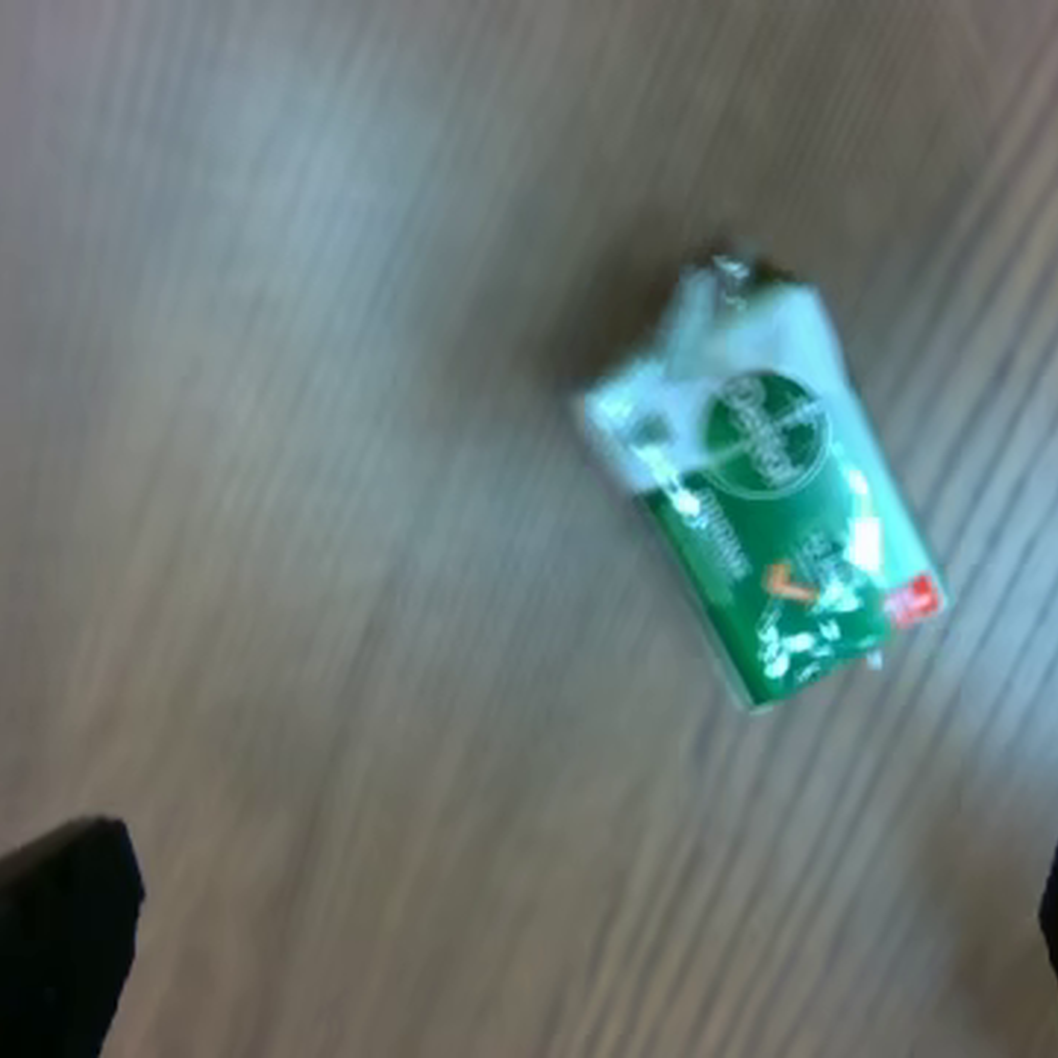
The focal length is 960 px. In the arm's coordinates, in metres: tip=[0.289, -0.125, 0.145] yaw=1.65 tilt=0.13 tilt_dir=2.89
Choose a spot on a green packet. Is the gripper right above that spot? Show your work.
Green packet: pixel (724, 427)
Spot straight below the gripper: (554, 481)
Offset right in the picture ≈ 0.037 m
Offset up in the picture ≈ 0.020 m
Picture right, in the arm's axes = (cos(yaw), sin(yaw)) = (cos(1.65), sin(1.65)) = (-0.079, 0.997)
Picture up, in the arm's axes = (-sin(yaw), cos(yaw)) = (-0.997, -0.079)
Move = offset right * picture right + offset up * picture up = 0.037 * (-0.079, 0.997) + 0.020 * (-0.997, -0.079) = (-0.023, 0.035) m
Target = tip + move = (0.289, -0.125) + (-0.023, 0.035) = (0.266, -0.090) m
Length of the move = sqrt((-0.023)^2 + 0.035^2) = 0.042 m
Lined up (within 0.02 m)? 0.042 >= 0.02, so no
